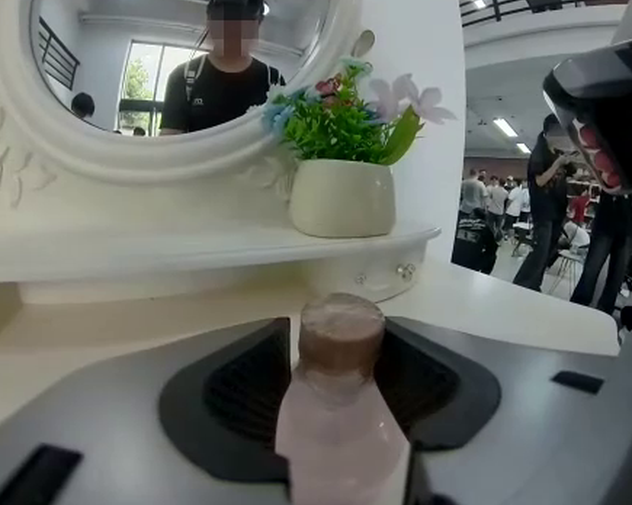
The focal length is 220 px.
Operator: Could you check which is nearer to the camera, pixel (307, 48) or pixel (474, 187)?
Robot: Pixel (307, 48).
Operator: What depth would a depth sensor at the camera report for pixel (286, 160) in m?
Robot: 0.271 m.
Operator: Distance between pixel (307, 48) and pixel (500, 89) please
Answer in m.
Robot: 3.900 m.
